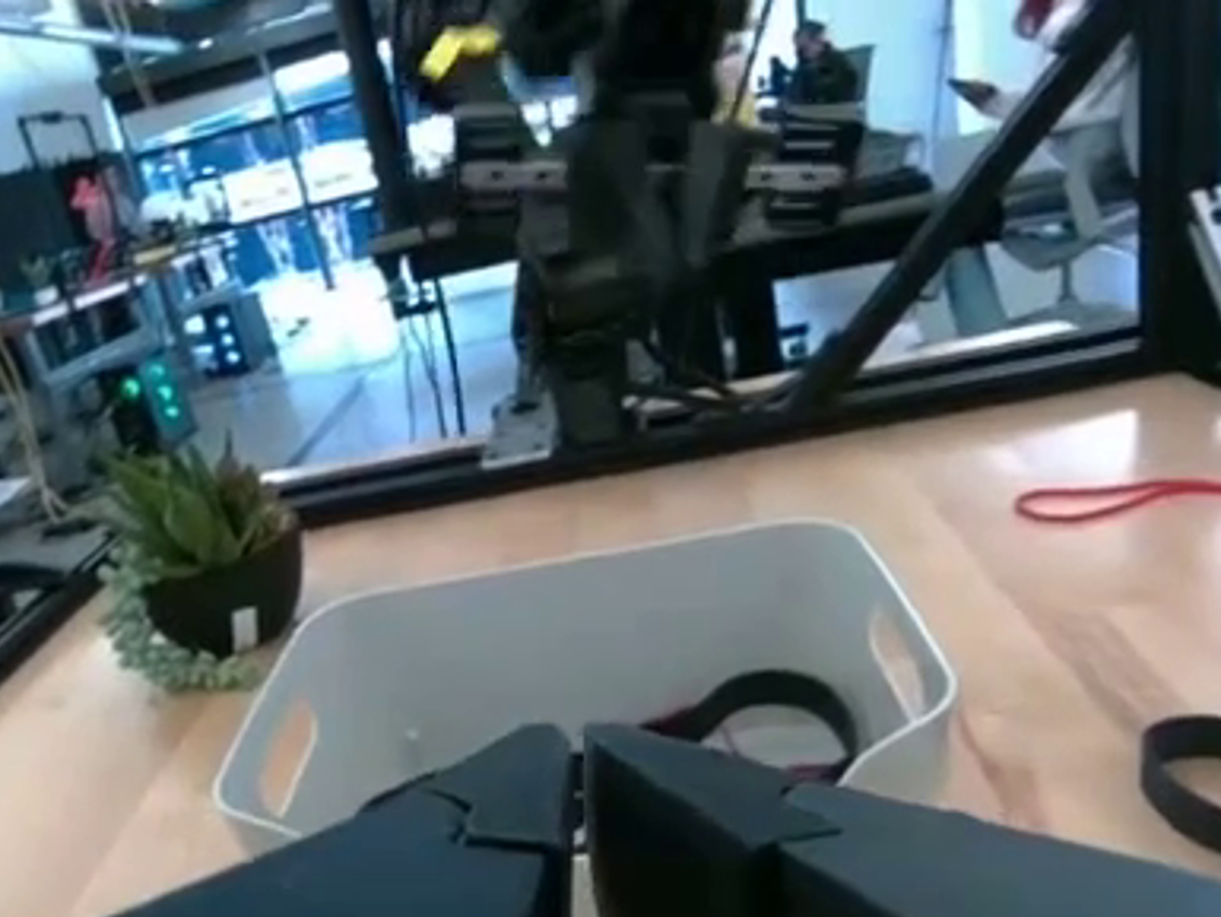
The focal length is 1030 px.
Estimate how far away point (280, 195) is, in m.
4.369
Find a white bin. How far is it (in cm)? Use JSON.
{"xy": [578, 639], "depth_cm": 37.7}
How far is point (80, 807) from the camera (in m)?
0.456
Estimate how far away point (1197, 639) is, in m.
0.373
